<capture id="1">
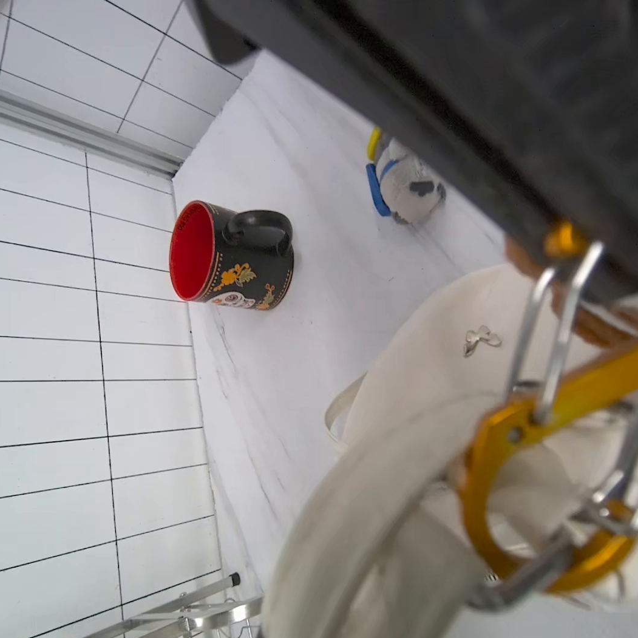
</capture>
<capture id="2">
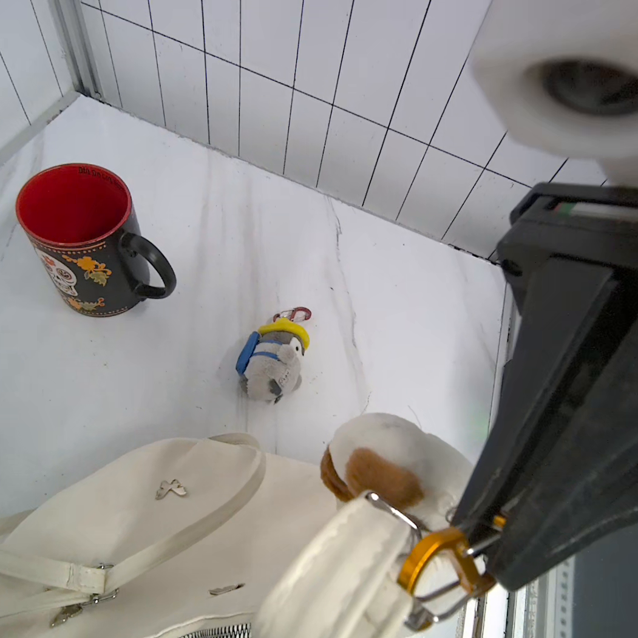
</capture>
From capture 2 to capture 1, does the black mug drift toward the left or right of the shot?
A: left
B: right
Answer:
B
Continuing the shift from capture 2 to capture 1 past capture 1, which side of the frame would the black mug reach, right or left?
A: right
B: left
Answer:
A
